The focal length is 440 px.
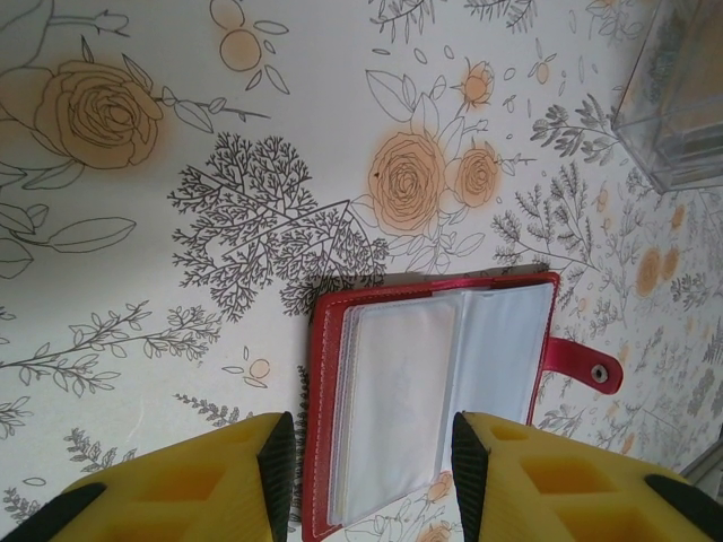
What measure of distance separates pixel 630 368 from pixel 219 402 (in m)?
0.34

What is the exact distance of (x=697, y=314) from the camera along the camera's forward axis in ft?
1.41

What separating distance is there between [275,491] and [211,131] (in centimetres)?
9.9

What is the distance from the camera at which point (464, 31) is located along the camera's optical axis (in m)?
0.18

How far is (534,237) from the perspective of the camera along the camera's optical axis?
23.7cm

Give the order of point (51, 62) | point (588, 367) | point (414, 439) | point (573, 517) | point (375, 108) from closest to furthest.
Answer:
1. point (573, 517)
2. point (51, 62)
3. point (375, 108)
4. point (414, 439)
5. point (588, 367)

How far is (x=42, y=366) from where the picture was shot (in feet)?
0.38

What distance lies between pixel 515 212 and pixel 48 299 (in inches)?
7.72

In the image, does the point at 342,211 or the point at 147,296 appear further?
the point at 342,211

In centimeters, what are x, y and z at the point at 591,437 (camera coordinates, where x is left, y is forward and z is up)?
(-17.6, 34.0, -12.9)

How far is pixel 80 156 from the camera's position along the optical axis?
0.11 metres

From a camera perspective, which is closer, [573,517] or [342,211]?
[573,517]

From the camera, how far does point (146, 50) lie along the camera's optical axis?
0.376ft

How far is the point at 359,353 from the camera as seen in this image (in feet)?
0.55

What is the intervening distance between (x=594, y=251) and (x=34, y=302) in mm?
287

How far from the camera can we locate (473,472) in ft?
0.25

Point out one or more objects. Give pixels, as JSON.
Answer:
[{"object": "clear box", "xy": [678, 102]}]

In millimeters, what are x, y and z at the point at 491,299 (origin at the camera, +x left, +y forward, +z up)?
(-60, 209, -13)
